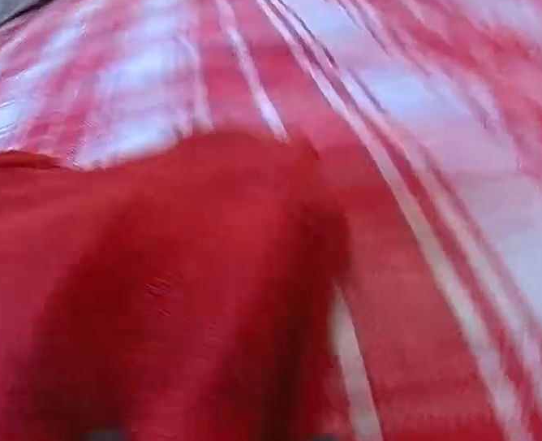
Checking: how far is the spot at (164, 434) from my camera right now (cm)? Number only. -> 10
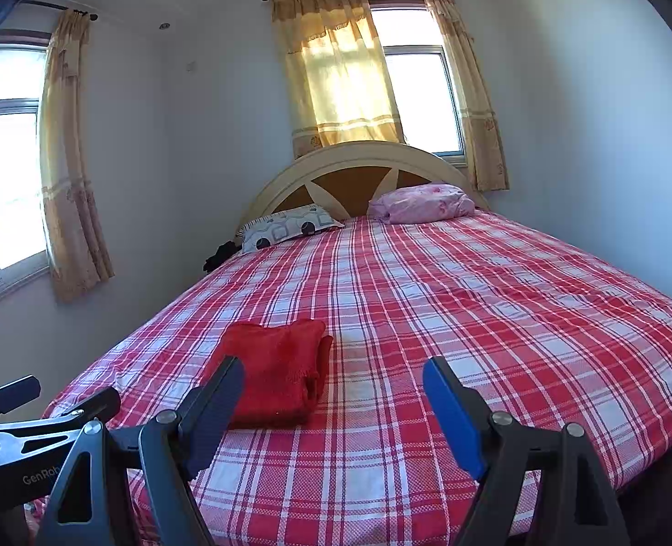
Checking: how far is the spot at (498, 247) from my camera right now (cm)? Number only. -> 89
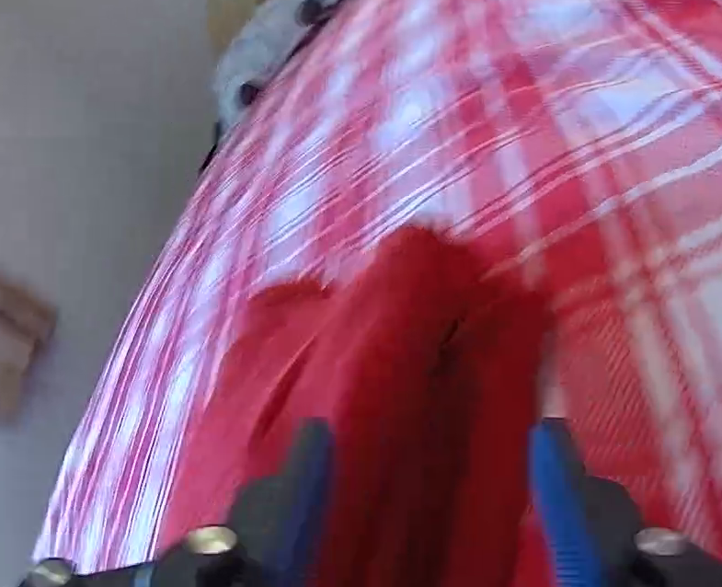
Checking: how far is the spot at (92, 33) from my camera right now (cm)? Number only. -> 195
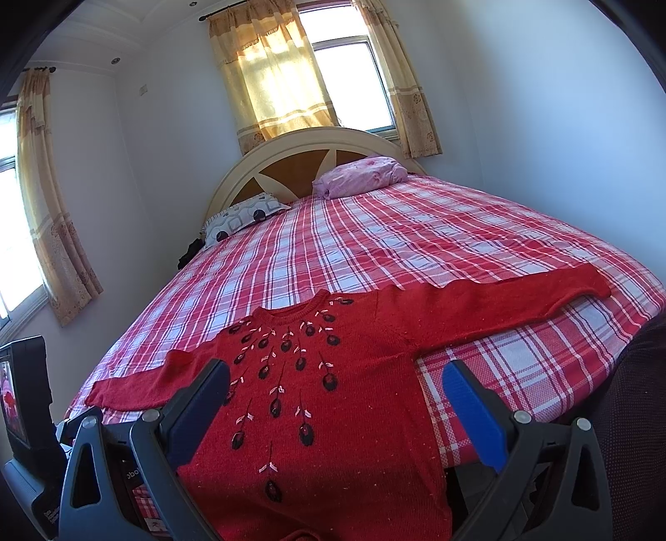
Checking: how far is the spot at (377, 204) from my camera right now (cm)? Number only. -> 114
